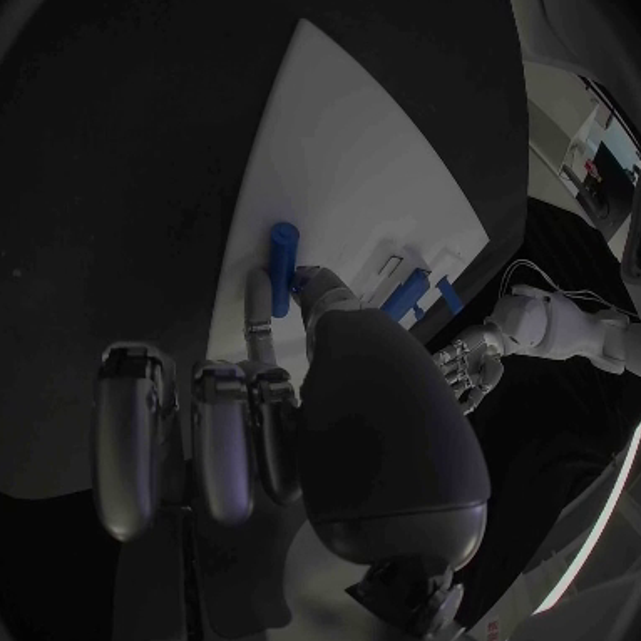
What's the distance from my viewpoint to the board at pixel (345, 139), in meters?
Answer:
0.097 m.
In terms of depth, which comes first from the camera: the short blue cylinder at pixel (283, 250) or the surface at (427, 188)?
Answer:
The short blue cylinder at pixel (283, 250).
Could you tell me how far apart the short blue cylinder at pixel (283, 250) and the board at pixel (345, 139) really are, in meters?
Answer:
0.055 m.
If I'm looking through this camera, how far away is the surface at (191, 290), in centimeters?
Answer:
11.9 cm.
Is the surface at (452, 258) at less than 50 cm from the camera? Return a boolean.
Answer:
True
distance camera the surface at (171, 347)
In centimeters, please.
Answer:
14.0 cm.
